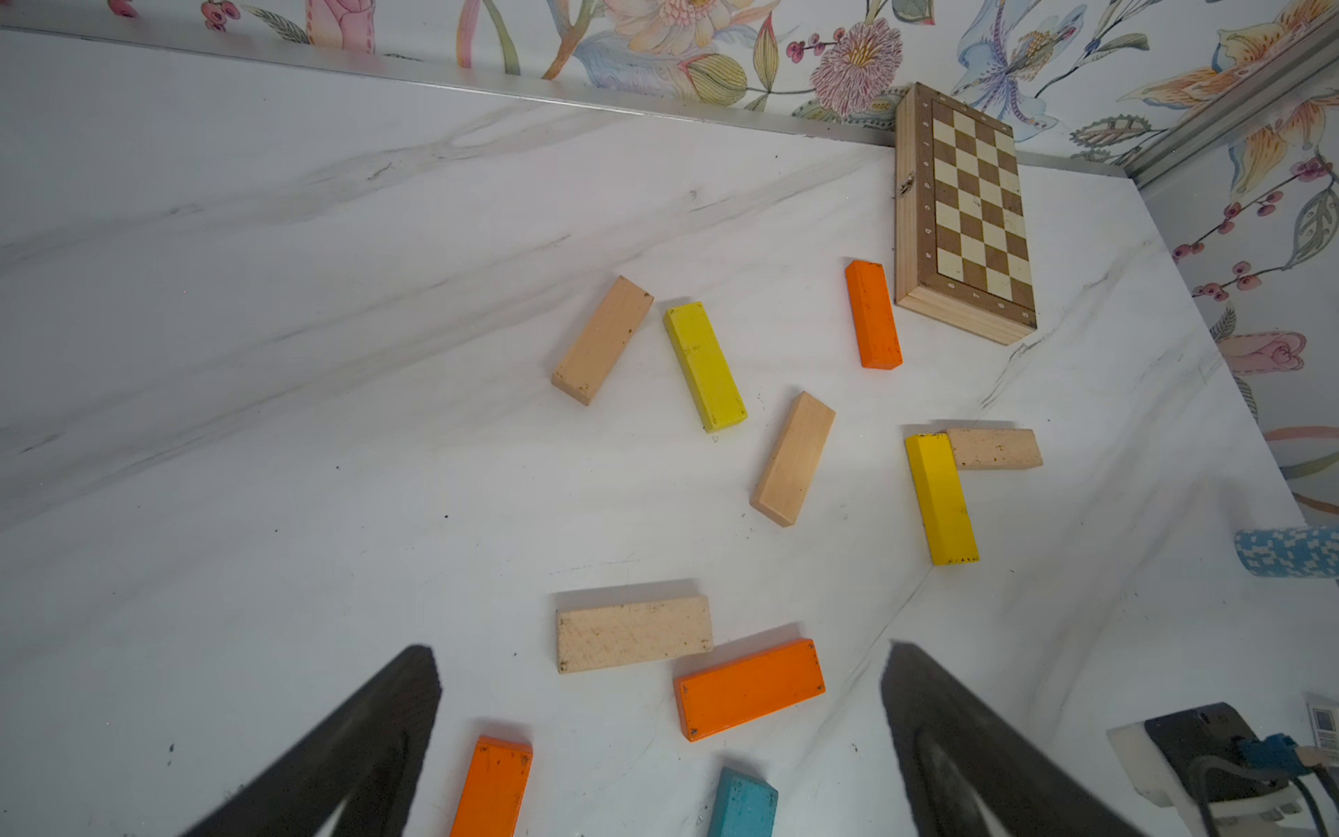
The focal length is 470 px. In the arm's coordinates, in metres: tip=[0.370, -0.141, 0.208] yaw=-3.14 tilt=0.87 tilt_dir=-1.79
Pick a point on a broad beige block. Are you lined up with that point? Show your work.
Broad beige block: at (621, 635)
Going straight down, the gripper lands at: (581, 630)
Offset right in the picture ~ 0.022 m
Offset up in the picture ~ -0.002 m
Picture right, in the arm's axes = (cos(yaw), sin(yaw)) = (cos(-3.14), sin(-3.14)) = (-1.000, -0.002)
Picture up, in the arm's axes = (-sin(yaw), cos(yaw)) = (0.002, -1.000)
Move = offset right * picture right + offset up * picture up = 0.022 * (-1.000, -0.002) + (-0.002) * (0.002, -1.000) = (-0.022, 0.002) m
Goal = tip + move = (0.370, -0.141) + (-0.022, 0.002) = (0.348, -0.139) m
Distance to move = sqrt((-0.022)**2 + 0.002**2) = 0.022 m
Lined up (within 0.02 m)? 0.022 >= 0.02, so no
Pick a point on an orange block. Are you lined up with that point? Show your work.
Orange block: at (760, 684)
Going straight down, the gripper lands at: (581, 630)
Offset right in the picture ~ 0.105 m
Offset up in the picture ~ -0.028 m
Picture right, in the arm's axes = (cos(yaw), sin(yaw)) = (cos(-3.14), sin(-3.14)) = (-1.000, -0.002)
Picture up, in the arm's axes = (-sin(yaw), cos(yaw)) = (0.002, -1.000)
Move = offset right * picture right + offset up * picture up = 0.105 * (-1.000, -0.002) + (-0.028) * (0.002, -1.000) = (-0.105, 0.028) m
Goal = tip + move = (0.370, -0.141) + (-0.105, 0.028) = (0.265, -0.113) m
Distance to move = sqrt((-0.105)**2 + 0.028**2) = 0.109 m
Lined up (within 0.02 m)? 0.109 >= 0.02, so no
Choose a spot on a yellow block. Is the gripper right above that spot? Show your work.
Yellow block: at (704, 364)
Going straight down, the gripper lands at: (581, 630)
Offset right in the picture ~ 0.075 m
Offset up in the picture ~ 0.160 m
Picture right, in the arm's axes = (cos(yaw), sin(yaw)) = (cos(-3.14), sin(-3.14)) = (-1.000, -0.002)
Picture up, in the arm's axes = (-sin(yaw), cos(yaw)) = (0.002, -1.000)
Move = offset right * picture right + offset up * picture up = 0.075 * (-1.000, -0.002) + 0.160 * (0.002, -1.000) = (-0.075, -0.160) m
Goal = tip + move = (0.370, -0.141) + (-0.075, -0.160) = (0.295, -0.301) m
Distance to move = sqrt((-0.075)**2 + (-0.160)**2) = 0.177 m
Lined up (within 0.02 m)? 0.177 >= 0.02, so no
